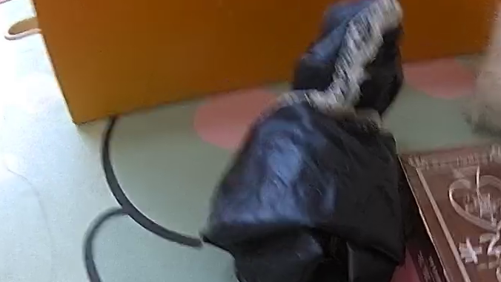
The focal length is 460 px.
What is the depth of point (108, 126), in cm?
16.7
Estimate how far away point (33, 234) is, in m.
0.134
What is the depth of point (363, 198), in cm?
10.4
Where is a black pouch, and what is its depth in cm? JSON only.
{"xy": [306, 208], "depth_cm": 9.9}
